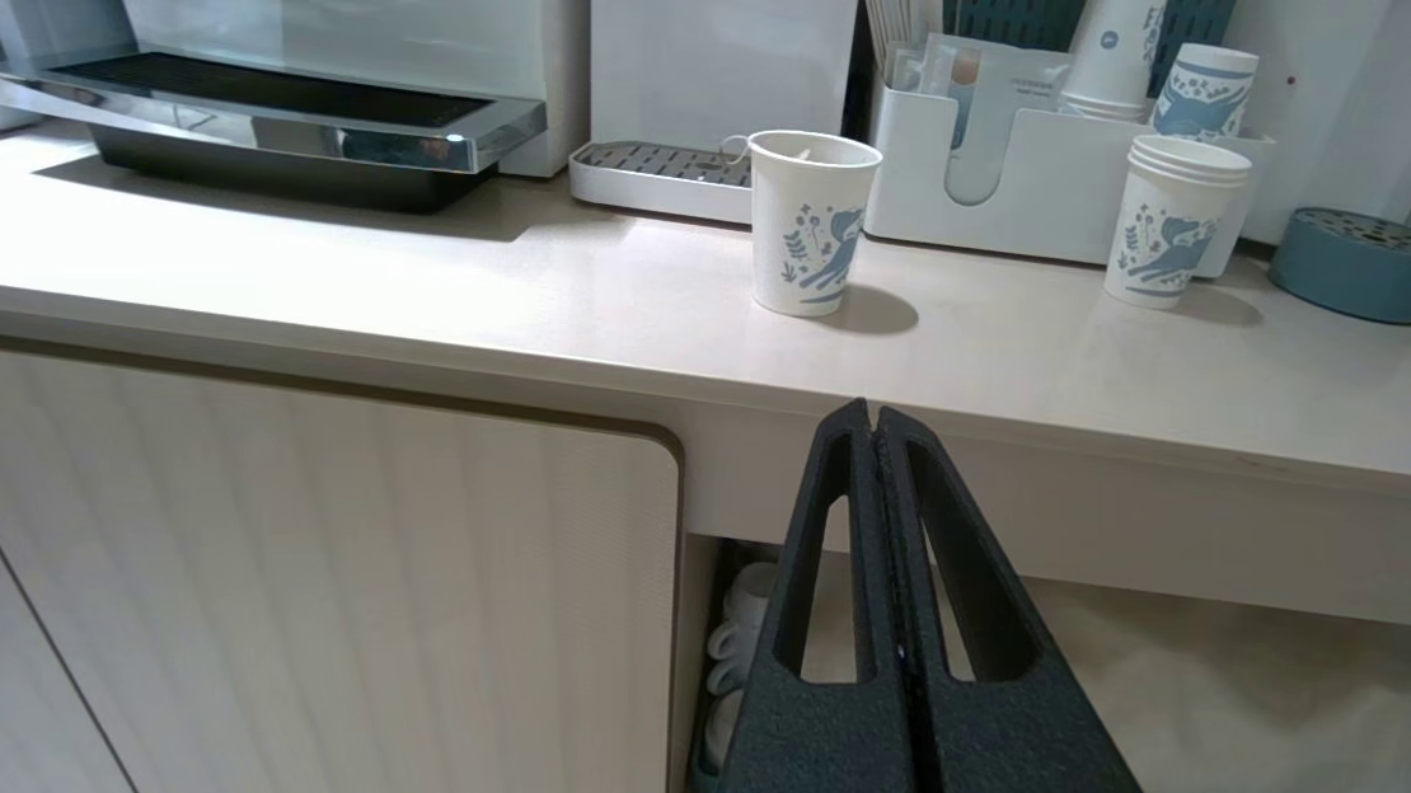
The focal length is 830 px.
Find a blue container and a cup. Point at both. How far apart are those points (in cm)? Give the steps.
Blue container: at (1363, 264), depth ≈ 59.6 cm
Cup: at (1187, 176), depth ≈ 51.7 cm
Offset across the image ≈ 16.8 cm
Depth offset = 59.6 − 51.7 = 7.9 cm
Straight-line distance = √(offset across the image² + depth offset²) = √(16.8² + 7.9²) = 18.6 cm
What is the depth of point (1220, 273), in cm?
65.9
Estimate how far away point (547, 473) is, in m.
0.437
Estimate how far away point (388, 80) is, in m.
0.587
